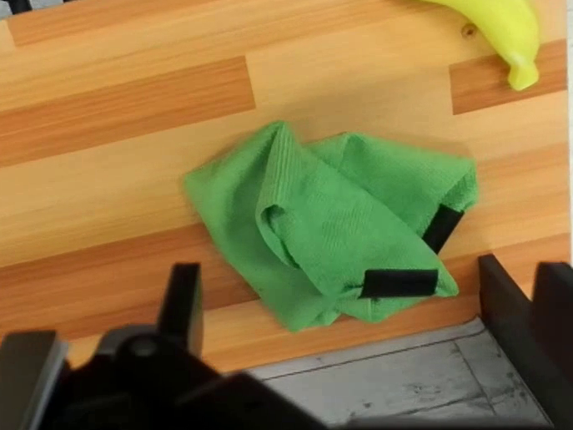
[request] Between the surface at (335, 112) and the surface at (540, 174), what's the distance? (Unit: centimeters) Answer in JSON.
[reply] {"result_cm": 13.1}
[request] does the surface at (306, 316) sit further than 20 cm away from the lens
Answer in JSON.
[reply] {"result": true}
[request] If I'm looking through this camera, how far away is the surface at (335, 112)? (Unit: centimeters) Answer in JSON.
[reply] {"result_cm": 35.1}
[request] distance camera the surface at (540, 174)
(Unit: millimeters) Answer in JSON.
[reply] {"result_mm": 374}
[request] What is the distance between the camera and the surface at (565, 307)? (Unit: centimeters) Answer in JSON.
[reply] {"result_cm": 14.2}
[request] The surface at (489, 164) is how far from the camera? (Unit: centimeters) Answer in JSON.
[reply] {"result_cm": 36.9}
